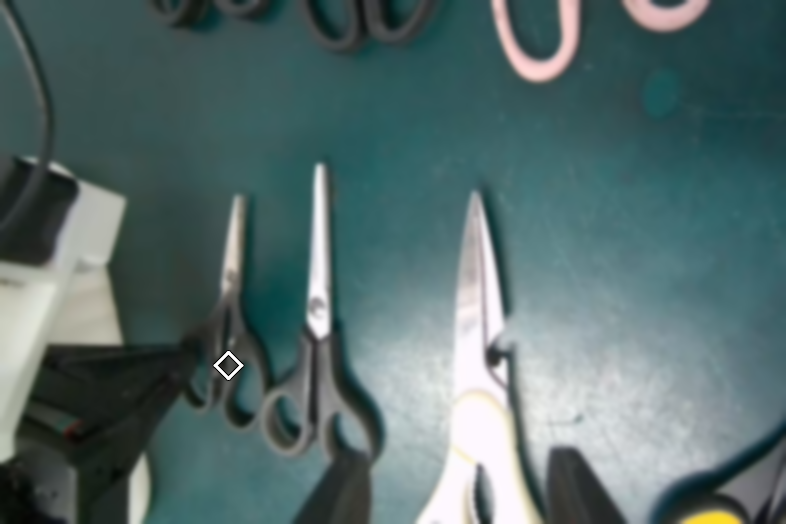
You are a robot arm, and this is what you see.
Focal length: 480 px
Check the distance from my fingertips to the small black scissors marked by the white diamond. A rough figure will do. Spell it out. One hundred ninety-six millimetres.
